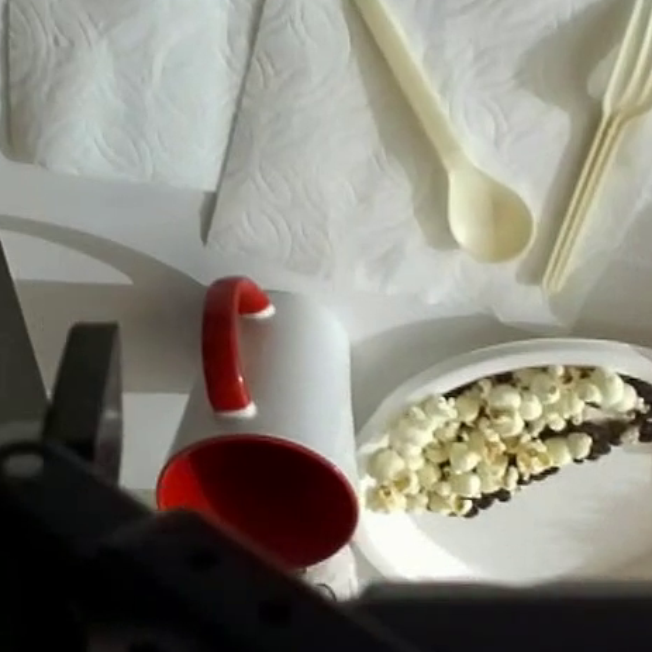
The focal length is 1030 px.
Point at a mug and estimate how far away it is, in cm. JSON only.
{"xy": [261, 471], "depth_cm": 45.6}
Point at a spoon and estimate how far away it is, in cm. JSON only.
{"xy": [486, 210], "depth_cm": 46.1}
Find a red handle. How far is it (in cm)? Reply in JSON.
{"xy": [235, 302], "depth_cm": 45.3}
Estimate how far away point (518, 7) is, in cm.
41.2
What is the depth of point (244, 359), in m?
0.46
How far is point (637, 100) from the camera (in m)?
0.42
